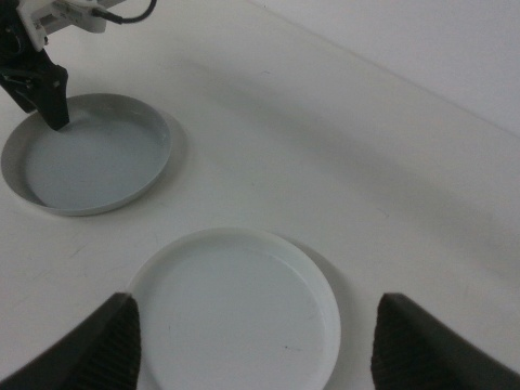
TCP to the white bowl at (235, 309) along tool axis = 27.3 cm
